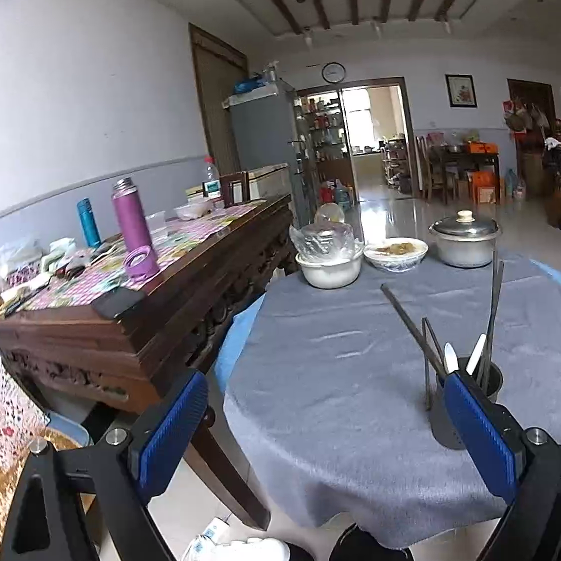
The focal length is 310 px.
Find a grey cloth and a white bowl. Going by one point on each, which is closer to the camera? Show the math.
Grey cloth: at (325, 412), depth ~ 43.1 cm
White bowl: at (325, 276), depth ~ 78.1 cm
Depths: 43.1 < 78.1
Closer to the camera: grey cloth
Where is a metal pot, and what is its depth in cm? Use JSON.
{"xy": [464, 238], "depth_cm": 73.8}
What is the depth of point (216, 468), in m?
0.545
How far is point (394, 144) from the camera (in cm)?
460.9
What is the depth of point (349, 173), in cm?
471.6
